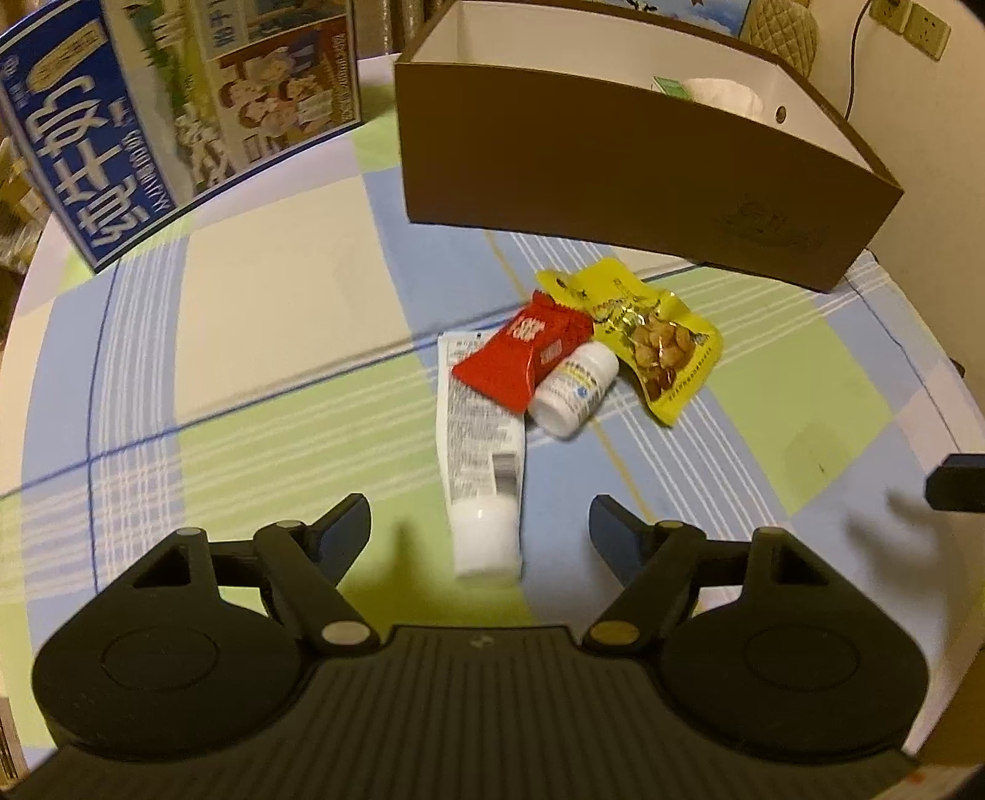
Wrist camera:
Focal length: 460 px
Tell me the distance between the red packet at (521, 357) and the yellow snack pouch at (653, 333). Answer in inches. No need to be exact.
3 inches.
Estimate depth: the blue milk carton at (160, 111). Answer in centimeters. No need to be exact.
22 centimeters.
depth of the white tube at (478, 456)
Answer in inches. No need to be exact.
8 inches.
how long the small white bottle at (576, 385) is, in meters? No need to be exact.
0.05 meters.
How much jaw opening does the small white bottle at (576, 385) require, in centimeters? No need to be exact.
3 centimeters.
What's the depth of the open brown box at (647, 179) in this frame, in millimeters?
242 millimeters.
